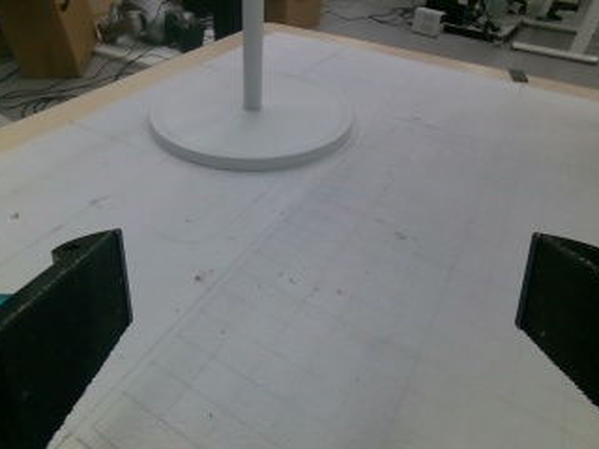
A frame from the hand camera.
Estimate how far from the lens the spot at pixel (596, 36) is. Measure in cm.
316.4 cm
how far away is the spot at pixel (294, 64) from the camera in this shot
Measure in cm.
56.6 cm
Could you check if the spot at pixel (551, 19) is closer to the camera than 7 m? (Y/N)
Y
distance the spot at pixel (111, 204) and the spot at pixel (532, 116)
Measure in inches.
18.4 in
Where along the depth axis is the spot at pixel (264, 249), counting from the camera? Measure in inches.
11.2 in
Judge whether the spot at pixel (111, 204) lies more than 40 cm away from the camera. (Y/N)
N
